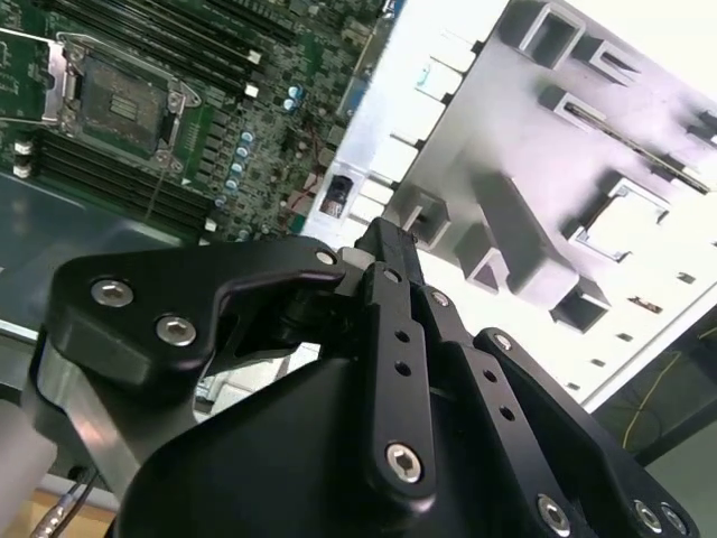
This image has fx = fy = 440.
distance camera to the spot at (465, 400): 88 millimeters.
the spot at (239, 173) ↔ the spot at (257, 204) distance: 30 millimeters.
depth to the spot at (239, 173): 350 millimeters.
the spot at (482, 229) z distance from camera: 371 millimeters.
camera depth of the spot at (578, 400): 493 millimeters.
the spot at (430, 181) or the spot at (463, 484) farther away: The spot at (430, 181).
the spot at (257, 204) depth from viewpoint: 366 millimeters.
